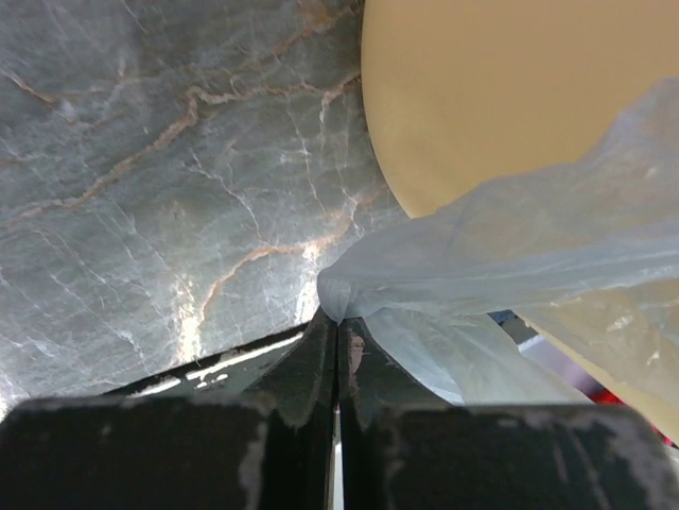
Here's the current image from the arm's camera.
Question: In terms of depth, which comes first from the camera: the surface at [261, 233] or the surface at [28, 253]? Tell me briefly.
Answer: I'd say the surface at [28, 253].

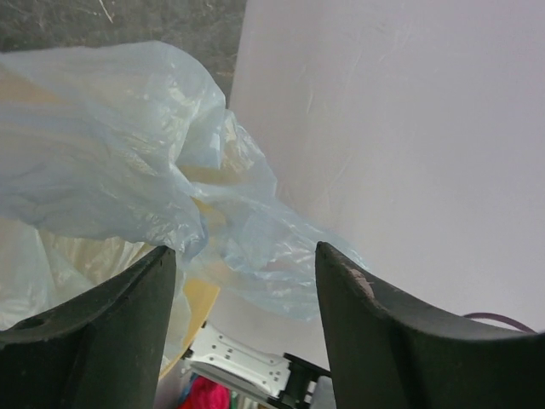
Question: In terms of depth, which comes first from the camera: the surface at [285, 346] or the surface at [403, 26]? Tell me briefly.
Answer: I'd say the surface at [403, 26].

